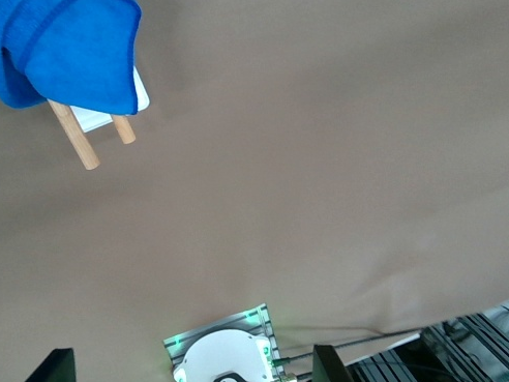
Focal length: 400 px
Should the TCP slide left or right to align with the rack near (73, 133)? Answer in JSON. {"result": "left"}
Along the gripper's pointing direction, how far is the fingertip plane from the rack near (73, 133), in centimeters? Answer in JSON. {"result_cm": 22.1}
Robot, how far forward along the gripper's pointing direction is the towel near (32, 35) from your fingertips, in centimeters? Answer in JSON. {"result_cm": 16.4}
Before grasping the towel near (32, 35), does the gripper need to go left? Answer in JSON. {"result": true}
